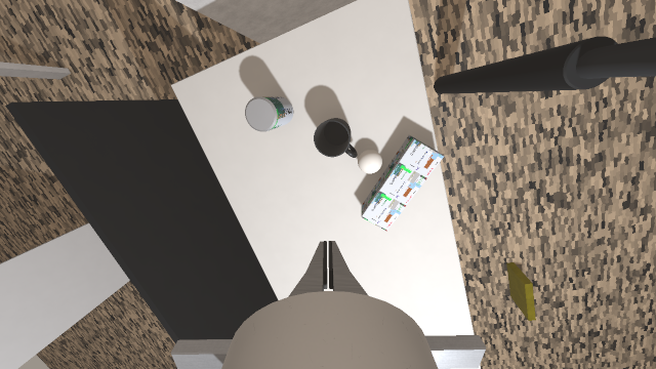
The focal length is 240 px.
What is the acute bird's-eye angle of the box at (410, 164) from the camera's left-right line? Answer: Approx. 62 degrees.
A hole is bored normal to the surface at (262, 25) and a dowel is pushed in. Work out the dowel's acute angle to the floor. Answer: Approx. 0 degrees.
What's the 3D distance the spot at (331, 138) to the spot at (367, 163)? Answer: Approx. 11 centimeters.
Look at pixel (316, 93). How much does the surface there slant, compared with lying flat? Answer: Approx. 0 degrees.
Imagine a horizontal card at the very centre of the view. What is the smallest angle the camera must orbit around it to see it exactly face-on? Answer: Approx. 22 degrees.
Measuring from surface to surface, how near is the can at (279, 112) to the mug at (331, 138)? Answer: Approx. 7 centimeters.
